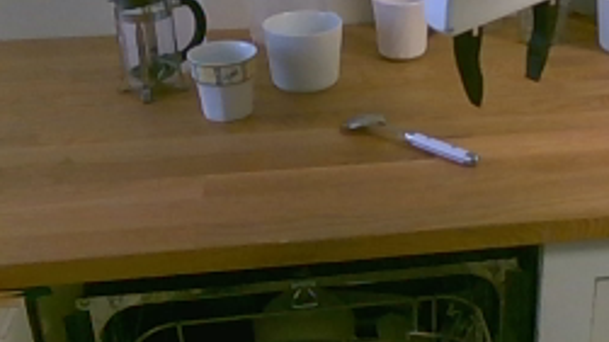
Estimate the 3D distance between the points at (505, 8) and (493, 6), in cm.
1.8
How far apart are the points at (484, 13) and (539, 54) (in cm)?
11.9
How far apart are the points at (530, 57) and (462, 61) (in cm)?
9.9
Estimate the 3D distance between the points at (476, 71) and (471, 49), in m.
0.028
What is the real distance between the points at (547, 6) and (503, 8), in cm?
7.2
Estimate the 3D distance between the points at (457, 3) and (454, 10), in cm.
0.7
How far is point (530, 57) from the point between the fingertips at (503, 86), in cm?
4.5
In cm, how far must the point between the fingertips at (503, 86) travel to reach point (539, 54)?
5.1
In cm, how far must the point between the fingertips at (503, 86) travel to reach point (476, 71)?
6.4
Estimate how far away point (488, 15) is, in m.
0.938
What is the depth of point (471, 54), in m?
0.957
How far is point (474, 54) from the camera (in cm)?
95.9
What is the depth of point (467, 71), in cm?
98.0
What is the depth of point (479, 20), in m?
0.933
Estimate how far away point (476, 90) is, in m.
0.985
